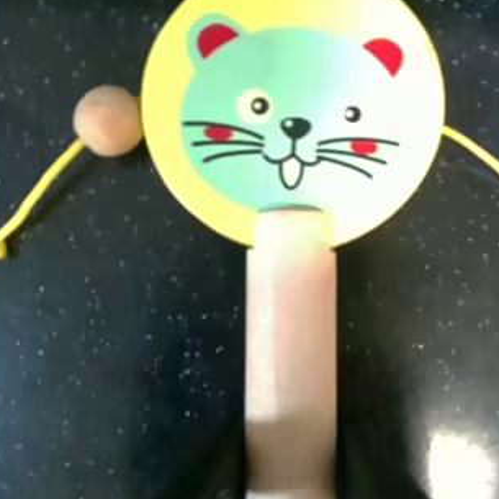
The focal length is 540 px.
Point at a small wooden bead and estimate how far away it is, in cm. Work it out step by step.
Location: (107, 120)
Edge pixels: (107, 85), (107, 156)
Apparent span = 156 − 85 = 71 px
True span ≈ 1.1 cm
Distance from the camera = focal length × true span / apparent span = 540 × 1.1 / 71 = 8.4 cm
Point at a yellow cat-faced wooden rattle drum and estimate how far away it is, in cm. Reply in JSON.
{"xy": [288, 115], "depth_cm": 8.7}
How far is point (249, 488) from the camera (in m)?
0.087
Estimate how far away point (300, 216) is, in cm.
8.6
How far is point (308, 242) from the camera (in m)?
0.086
